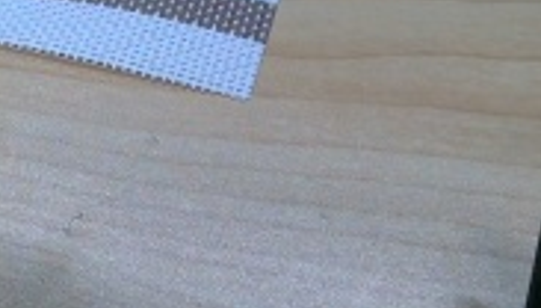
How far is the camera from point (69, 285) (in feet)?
0.336

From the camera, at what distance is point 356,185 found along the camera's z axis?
118 millimetres

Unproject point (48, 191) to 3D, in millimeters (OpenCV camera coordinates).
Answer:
(-40, 7, 111)

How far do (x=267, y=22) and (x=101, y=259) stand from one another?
0.201 ft

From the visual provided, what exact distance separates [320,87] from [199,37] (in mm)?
27

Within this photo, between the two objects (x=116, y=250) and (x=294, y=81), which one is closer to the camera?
(x=116, y=250)

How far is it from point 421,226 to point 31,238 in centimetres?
6.8

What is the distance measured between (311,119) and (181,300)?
1.71 inches

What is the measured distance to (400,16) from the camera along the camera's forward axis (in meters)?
0.142

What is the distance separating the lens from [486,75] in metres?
0.135

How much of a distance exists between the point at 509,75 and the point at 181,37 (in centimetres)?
6.6

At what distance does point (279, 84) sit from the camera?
129 mm

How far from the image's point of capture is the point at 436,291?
0.109m

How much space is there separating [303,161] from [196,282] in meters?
0.031

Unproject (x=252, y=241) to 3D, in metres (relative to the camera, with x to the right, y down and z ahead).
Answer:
(-0.003, 0.015, 0.110)

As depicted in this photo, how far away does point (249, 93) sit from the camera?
127 mm

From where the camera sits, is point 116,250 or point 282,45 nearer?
point 116,250

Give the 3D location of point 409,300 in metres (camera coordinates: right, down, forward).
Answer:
(0.023, 0.024, 0.107)

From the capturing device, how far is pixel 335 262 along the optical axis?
0.110 metres

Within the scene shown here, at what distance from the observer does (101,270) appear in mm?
105

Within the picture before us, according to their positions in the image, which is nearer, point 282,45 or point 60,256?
point 60,256
